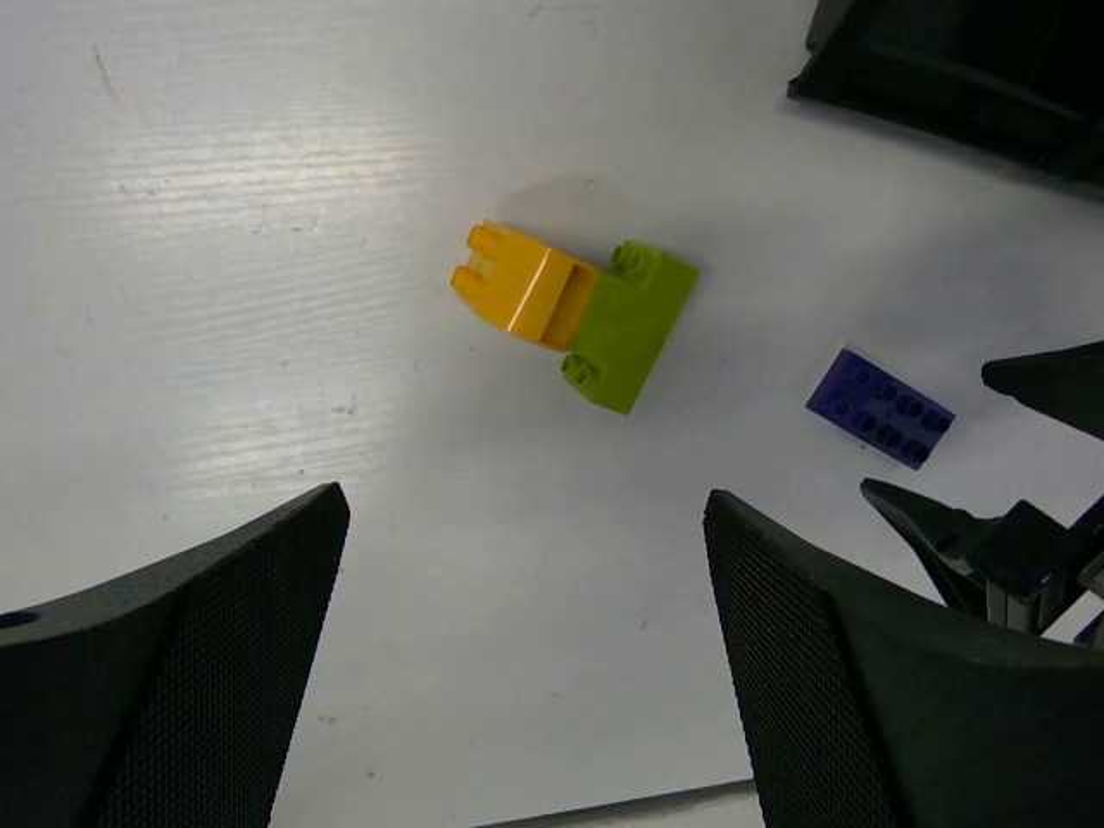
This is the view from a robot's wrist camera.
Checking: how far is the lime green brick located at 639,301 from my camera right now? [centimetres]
25.3 cm.
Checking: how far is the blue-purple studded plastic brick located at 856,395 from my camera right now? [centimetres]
30.5 cm.
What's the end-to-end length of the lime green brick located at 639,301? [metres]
0.062 m.
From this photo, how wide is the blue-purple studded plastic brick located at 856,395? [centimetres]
3.0 cm.
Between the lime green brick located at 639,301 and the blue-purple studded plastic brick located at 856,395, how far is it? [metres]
0.122 m.
